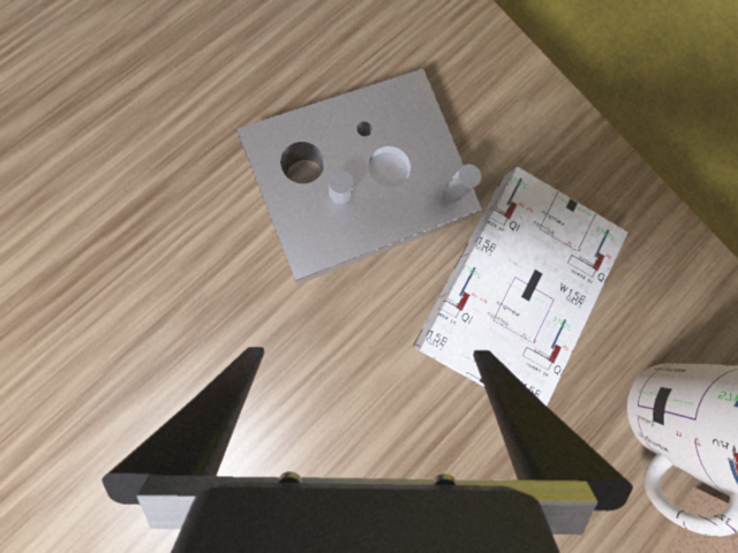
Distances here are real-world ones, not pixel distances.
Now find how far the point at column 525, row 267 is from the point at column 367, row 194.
13 cm
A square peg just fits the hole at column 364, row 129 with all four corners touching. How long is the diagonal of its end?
1 cm
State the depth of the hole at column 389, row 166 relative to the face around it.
1 cm
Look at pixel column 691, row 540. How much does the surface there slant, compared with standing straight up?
0°
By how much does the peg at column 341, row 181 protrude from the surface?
2 cm
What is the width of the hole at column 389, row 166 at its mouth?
3 cm
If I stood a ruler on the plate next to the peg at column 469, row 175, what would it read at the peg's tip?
3 cm
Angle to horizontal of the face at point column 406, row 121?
0°
